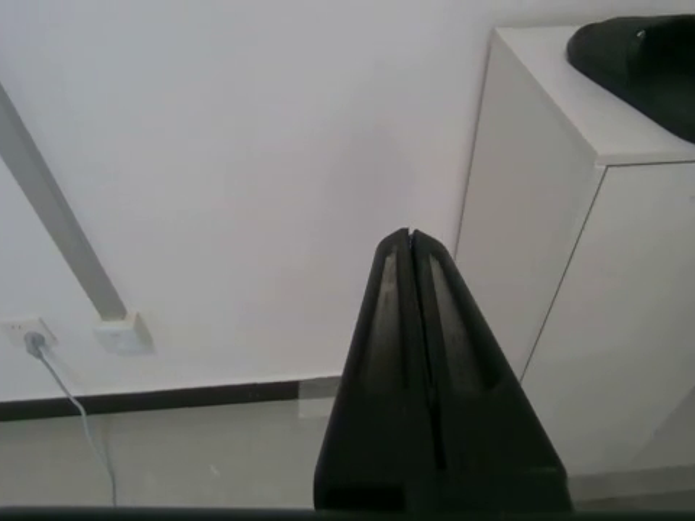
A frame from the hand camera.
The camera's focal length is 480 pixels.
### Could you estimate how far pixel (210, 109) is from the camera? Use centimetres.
Roughly 63.6 cm

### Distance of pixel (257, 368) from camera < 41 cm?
No

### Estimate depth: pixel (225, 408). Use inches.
Roughly 43.0 in

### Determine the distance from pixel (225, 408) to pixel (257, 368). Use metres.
Roughly 0.150 m

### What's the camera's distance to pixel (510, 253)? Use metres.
Roughly 0.565 m

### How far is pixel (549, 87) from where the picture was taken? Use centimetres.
Roughly 44.7 cm

